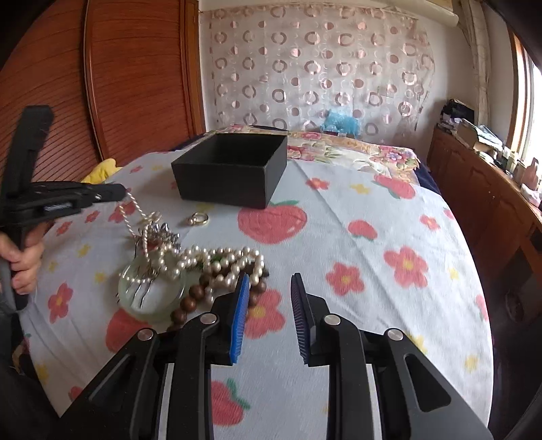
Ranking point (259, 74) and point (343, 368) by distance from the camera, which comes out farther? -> Point (259, 74).
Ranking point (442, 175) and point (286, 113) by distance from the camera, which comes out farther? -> Point (286, 113).
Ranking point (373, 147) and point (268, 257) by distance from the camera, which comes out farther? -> Point (373, 147).
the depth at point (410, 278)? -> About 16.7 centimetres.
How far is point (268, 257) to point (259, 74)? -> About 215.9 centimetres.
